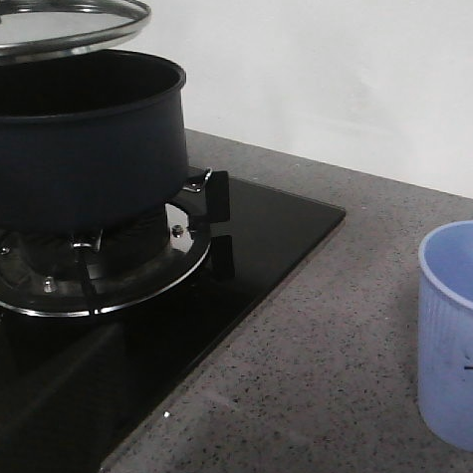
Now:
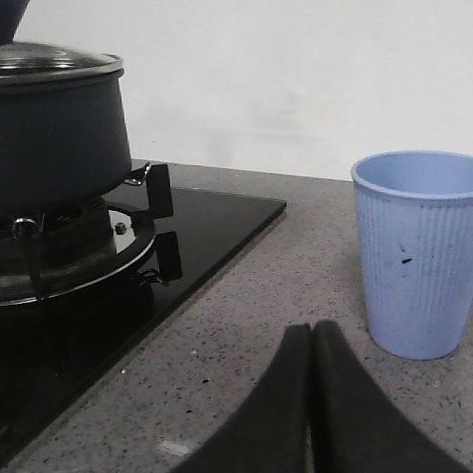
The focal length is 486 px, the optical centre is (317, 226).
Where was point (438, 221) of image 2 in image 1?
out of view
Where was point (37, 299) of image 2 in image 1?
[91, 313]
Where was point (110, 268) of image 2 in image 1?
[163, 282]
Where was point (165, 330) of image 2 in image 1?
[210, 366]
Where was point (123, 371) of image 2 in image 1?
[166, 414]
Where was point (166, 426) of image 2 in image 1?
out of view
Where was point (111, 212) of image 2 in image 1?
[168, 208]
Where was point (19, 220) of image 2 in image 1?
[76, 245]
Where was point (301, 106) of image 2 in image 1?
[372, 102]
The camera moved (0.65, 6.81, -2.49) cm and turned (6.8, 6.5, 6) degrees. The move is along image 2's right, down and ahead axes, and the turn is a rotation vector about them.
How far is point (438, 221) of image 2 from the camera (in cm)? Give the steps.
In image 1: out of view, so can't triangulate
Estimated depth: about 23.1 cm
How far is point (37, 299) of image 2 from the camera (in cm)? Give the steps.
In image 1: (91, 313)
Lens distortion: small
Corrected for the turn = (91, 313) rotated by (-6.8, -6.5, -6) degrees = (26, 410)
Disparity in y = 410 - 299 = 111 px
Pixels from centre = 410 - 226 = 184 px
Depth = (focal length * move down - pixels from centre * move ahead) / disparity = (486 * 6.81 - 184 * (-2.49)) / 111 = (3309.66 - (-458.16)) / 111 = 3767.82 / 111 = 33.9 cm
